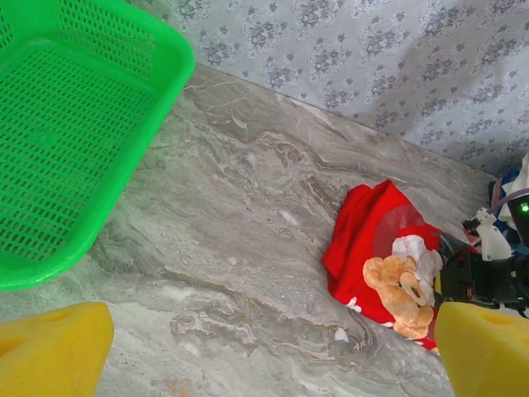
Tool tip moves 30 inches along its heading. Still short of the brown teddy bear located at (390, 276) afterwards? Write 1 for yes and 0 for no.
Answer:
0
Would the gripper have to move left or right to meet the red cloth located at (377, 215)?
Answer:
Right
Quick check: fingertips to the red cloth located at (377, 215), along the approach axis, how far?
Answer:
14.8 inches
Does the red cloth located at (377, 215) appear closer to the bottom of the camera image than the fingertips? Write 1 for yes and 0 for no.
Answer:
0
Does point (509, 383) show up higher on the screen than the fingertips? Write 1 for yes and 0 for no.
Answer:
0
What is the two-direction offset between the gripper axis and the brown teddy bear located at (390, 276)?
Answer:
Right 6.7 inches / down 9.1 inches
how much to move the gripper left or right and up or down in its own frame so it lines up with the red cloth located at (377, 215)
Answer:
Right 6.4 inches / down 6.6 inches
